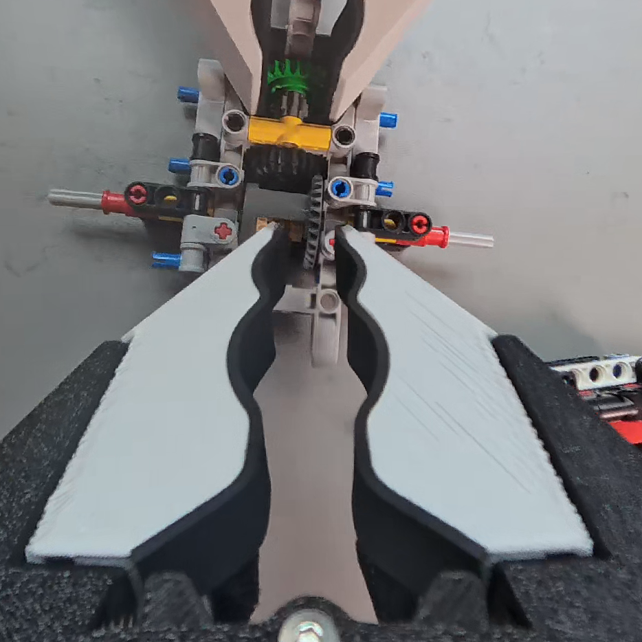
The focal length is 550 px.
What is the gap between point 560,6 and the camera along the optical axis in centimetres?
20.4

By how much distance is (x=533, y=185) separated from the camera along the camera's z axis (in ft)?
0.645

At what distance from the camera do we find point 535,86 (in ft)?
0.655

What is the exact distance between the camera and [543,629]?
5.9 centimetres

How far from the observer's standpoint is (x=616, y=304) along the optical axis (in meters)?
0.198

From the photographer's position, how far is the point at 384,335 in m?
0.097

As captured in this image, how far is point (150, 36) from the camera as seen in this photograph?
17.9 cm

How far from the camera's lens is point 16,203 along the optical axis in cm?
16.9

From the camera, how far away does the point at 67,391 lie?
8.5 centimetres
